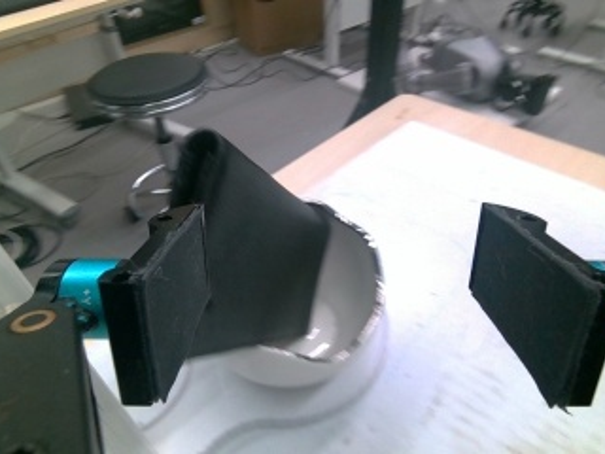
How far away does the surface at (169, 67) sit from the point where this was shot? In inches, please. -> 43.0 in.
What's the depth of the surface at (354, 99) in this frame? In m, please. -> 2.046 m.
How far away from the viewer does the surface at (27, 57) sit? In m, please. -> 1.492 m.
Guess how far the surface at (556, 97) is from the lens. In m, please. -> 1.967 m.
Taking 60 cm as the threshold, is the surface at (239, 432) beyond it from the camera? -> No.
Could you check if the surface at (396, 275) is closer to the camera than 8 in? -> No.
